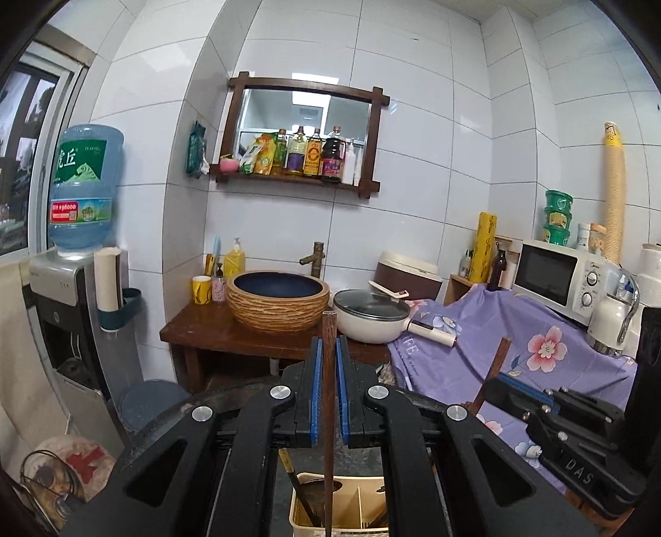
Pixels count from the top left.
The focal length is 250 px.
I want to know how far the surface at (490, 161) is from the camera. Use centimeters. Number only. 115.3
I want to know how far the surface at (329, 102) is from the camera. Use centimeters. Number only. 100.0
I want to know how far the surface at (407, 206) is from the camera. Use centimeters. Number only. 117.1
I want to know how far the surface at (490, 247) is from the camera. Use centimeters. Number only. 106.7
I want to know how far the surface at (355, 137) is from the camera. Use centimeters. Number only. 106.6
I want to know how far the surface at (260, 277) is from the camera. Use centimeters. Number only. 103.1
